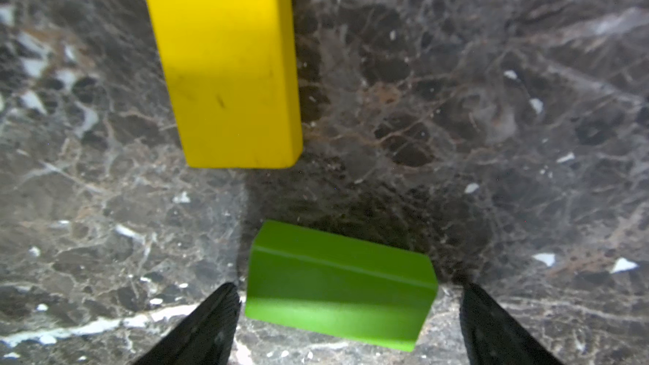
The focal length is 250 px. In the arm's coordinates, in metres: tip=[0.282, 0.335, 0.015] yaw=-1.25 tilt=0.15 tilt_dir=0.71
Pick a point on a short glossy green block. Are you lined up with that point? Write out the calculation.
Short glossy green block: pixel (338, 290)
Going straight down, the gripper lands at: (349, 290)
Gap right in the picture ≈ -0.002 m
Gap up in the picture ≈ 0.015 m
Picture right, in the arm's axes = (cos(yaw), sin(yaw)) = (cos(-1.25), sin(-1.25)) = (0.315, -0.949)
Picture up, in the arm's axes = (-sin(yaw), cos(yaw)) = (0.949, 0.315)
Move = gap right × picture right + gap up × picture up = -0.002 × (0.315, -0.949) + 0.015 × (0.949, 0.315) = (0.014, 0.007) m
Goal = tip + move = (0.282, 0.335) + (0.014, 0.007) = (0.296, 0.342) m
Length of the move = √(0.014² + 0.007²) = 0.016 m
Lined up (within 0.02 m)? 0.016 < 0.02, so yes
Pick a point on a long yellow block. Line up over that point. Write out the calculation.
Long yellow block: pixel (224, 48)
Going straight down, the gripper lands at: (349, 290)
Gap right in the picture ≈ -0.028 m
Gap up in the picture ≈ 0.081 m
Picture right, in the arm's axes = (cos(yaw), sin(yaw)) = (cos(-1.25), sin(-1.25)) = (0.315, -0.949)
Picture up, in the arm's axes = (-sin(yaw), cos(yaw)) = (0.949, 0.315)
Move = gap right × picture right + gap up × picture up = -0.028 × (0.315, -0.949) + 0.081 × (0.949, 0.315) = (0.068, 0.052) m
Goal = tip + move = (0.282, 0.335) + (0.068, 0.052) = (0.350, 0.387) m
Length of the move = √(0.068² + 0.052²) = 0.086 m
Lined up already (within 0.02 m)? 0.086 ≥ 0.02, so no
